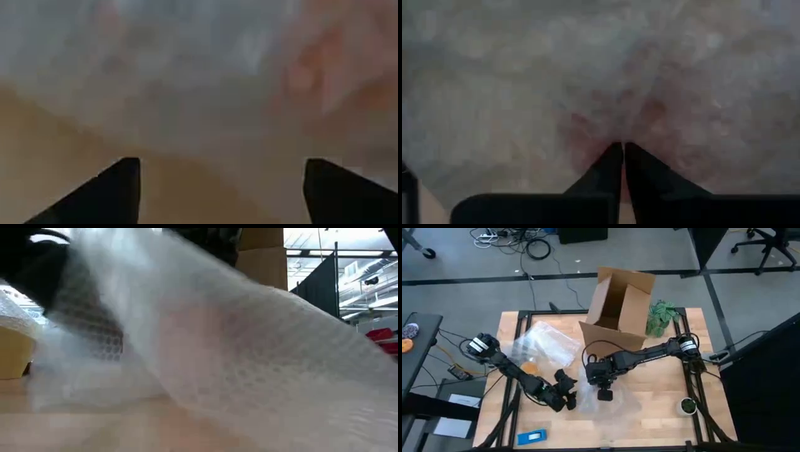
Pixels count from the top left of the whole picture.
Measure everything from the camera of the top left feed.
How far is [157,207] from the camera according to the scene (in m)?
0.162

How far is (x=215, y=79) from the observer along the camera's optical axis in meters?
0.196

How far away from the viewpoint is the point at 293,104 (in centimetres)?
19.1

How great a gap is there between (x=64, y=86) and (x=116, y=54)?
0.097ft

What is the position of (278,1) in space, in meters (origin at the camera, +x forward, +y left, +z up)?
(0.212, -0.041, 0.057)

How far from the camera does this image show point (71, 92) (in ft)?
0.625

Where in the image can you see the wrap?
(331, 50)

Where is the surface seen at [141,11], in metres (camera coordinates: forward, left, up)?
(0.210, 0.030, 0.052)

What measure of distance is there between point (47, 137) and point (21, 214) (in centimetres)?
3.4

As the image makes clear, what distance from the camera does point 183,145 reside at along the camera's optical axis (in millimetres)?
178

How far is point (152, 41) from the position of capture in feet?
0.669

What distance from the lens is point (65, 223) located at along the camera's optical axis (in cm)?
6.8

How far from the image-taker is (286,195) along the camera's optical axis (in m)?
0.167

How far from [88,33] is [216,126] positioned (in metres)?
0.082

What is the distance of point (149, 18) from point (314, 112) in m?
0.093
